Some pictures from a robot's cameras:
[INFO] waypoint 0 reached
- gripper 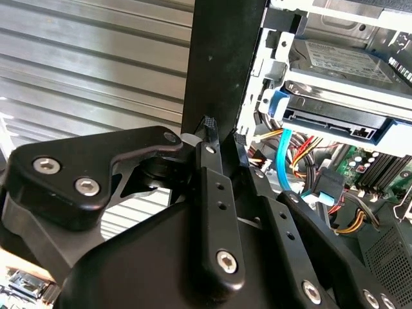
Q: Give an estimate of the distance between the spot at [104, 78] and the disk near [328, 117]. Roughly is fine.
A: Around 12 in.
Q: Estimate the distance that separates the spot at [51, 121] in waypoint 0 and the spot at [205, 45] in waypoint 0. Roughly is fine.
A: Around 16 in.
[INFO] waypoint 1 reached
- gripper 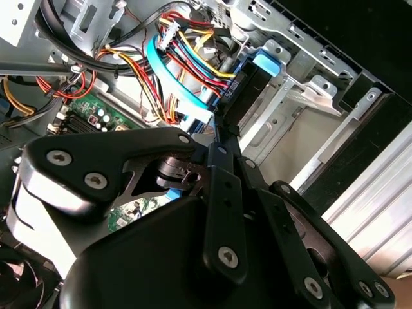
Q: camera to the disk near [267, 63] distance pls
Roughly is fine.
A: Around 6 in.
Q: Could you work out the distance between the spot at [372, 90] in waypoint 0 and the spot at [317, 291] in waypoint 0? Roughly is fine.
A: Around 5 in.
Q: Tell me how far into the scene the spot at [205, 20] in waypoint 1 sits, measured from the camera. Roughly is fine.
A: Around 9 in.
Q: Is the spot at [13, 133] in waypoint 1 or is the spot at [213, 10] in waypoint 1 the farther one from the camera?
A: The spot at [13, 133] in waypoint 1.
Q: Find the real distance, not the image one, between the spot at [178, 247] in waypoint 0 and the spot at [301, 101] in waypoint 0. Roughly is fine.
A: Around 5 in.
